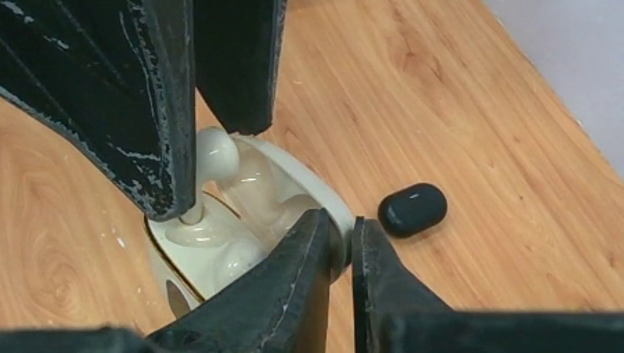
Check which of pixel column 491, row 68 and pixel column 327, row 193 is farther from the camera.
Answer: pixel column 491, row 68
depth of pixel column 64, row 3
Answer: about 11.2 centimetres
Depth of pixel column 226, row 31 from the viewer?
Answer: about 15.8 centimetres
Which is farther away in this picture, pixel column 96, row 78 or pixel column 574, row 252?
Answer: pixel column 574, row 252
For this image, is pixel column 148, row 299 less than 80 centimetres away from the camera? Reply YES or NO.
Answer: YES
